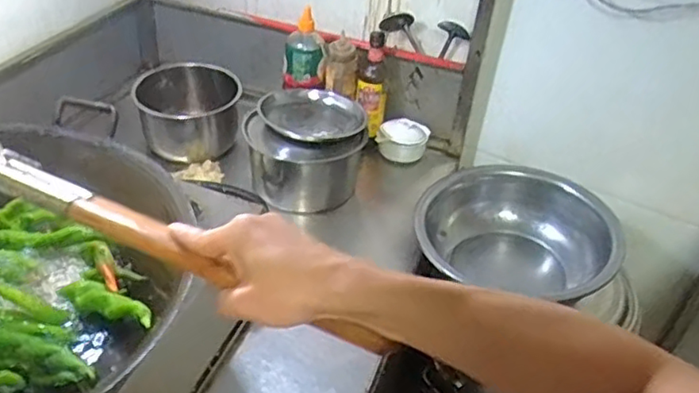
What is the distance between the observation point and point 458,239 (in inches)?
48.40

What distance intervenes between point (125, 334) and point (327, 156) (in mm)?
551

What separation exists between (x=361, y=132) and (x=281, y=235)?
74.2 centimetres

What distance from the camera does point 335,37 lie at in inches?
51.62

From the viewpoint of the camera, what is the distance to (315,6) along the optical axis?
55.09 inches

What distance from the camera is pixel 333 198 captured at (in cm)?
125.2

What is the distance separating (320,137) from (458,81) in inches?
13.62

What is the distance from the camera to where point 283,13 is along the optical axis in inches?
56.80

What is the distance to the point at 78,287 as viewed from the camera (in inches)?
29.22

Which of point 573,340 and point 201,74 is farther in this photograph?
point 201,74

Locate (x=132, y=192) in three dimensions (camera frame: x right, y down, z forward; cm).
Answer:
(-29.3, -0.5, 84.6)

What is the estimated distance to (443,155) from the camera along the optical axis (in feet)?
4.590

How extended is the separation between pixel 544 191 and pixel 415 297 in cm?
85.9

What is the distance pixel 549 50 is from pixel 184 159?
810 mm

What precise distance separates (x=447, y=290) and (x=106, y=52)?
1.275 m

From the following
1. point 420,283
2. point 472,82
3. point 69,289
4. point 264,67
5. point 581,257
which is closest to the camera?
point 420,283

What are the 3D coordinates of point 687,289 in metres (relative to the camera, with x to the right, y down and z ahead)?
(0.702, 0.193, 1.309)

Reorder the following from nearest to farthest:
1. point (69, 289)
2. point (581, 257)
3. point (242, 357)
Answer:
1. point (69, 289)
2. point (242, 357)
3. point (581, 257)

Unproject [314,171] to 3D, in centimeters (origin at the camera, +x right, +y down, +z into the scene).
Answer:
(-6.6, -4.6, 117.8)

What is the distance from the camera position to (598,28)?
120.8 cm

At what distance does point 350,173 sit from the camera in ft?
4.145

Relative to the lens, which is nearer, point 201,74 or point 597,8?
point 597,8

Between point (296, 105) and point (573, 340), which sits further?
point (296, 105)
